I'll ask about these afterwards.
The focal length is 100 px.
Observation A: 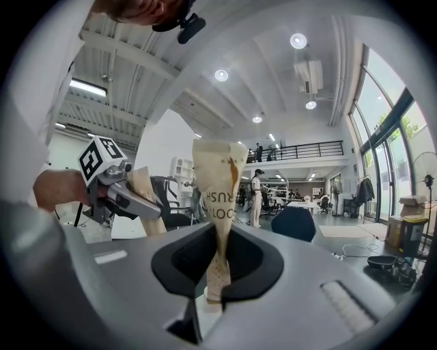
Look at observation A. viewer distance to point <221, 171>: 0.3 ft.
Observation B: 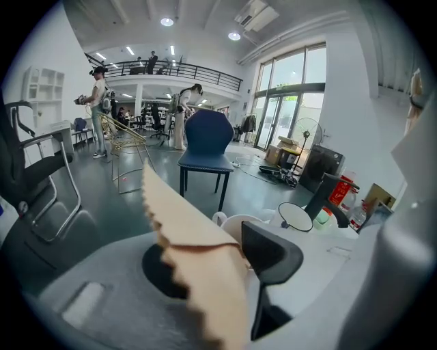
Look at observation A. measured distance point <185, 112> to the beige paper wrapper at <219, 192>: 26.2 ft.
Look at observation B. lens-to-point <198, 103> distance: 19.4 ft.
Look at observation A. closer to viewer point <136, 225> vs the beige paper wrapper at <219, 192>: The beige paper wrapper at <219, 192>.
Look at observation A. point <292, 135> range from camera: 17.0 ft.
